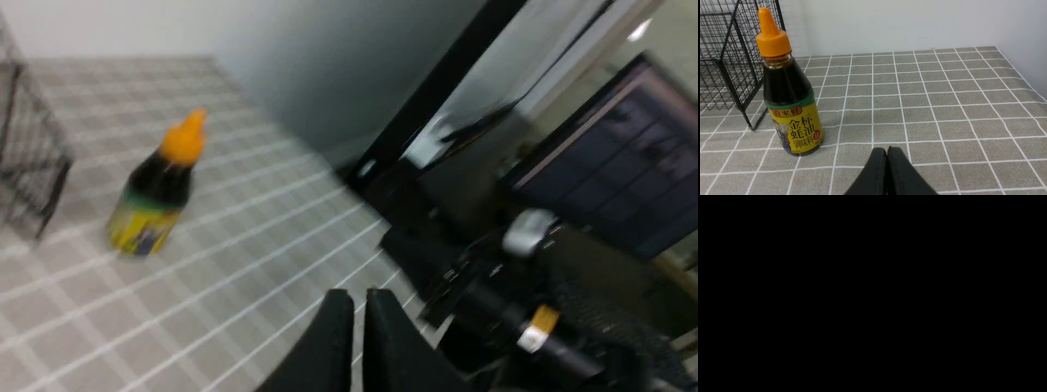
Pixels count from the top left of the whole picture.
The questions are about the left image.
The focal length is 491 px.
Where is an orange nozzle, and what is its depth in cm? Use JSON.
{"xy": [183, 144], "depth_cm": 42.8}
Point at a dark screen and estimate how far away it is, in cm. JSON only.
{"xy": [615, 162], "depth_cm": 109.2}
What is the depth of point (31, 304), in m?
0.389
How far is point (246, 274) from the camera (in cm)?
54.7
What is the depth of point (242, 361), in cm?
47.2
